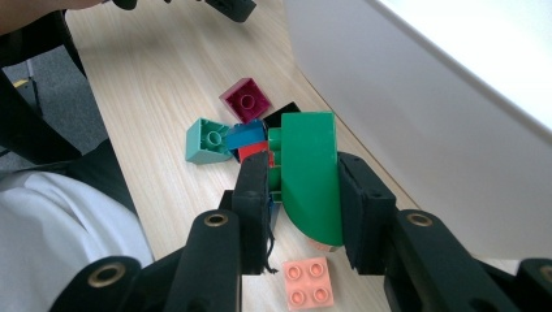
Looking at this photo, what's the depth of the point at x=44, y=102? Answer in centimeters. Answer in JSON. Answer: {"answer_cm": 113.5}
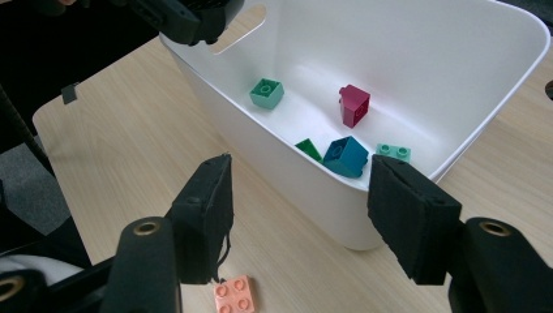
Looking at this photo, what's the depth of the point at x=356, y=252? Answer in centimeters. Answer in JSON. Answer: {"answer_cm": 26.5}
